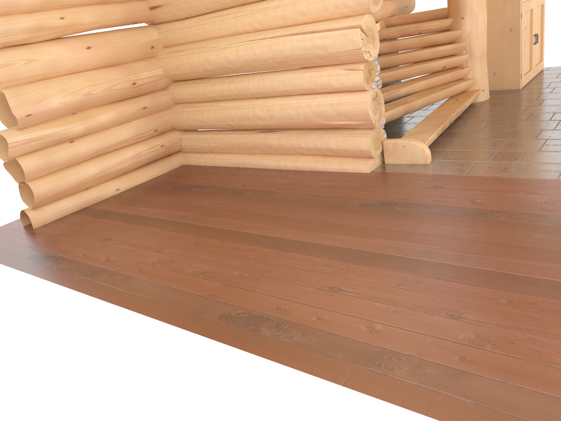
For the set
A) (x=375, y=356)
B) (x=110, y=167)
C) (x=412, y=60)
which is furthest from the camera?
(x=412, y=60)

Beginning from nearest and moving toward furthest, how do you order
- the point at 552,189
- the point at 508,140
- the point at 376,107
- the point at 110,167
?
the point at 552,189, the point at 376,107, the point at 508,140, the point at 110,167

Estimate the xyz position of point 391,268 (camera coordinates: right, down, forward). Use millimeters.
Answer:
(773, 407, 3385)

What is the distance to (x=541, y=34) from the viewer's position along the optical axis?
29.4 feet

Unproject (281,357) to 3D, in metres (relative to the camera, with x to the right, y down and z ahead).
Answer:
(0.00, 0.82, 2.70)

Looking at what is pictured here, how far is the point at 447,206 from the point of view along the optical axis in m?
4.19

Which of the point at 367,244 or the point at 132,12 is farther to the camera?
the point at 132,12

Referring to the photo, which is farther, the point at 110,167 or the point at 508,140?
the point at 110,167

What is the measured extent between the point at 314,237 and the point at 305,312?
1092 mm

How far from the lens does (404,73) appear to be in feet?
23.3

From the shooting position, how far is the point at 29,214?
557 cm

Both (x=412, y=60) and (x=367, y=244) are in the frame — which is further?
(x=412, y=60)

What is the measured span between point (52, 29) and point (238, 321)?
14.4 feet

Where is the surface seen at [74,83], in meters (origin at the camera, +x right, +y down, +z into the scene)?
(-2.43, -1.51, 5.74)

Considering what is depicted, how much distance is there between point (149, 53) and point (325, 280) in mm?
4672

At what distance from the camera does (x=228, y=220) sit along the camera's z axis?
15.7 ft

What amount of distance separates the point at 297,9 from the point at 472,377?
13.9ft

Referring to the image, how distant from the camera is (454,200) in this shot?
4.27 meters

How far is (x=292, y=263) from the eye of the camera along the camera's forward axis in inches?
146

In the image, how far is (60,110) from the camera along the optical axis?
5642 millimetres

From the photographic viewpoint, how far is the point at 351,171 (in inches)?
216

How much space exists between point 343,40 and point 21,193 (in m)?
4.08

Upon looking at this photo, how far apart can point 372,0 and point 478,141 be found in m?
2.13
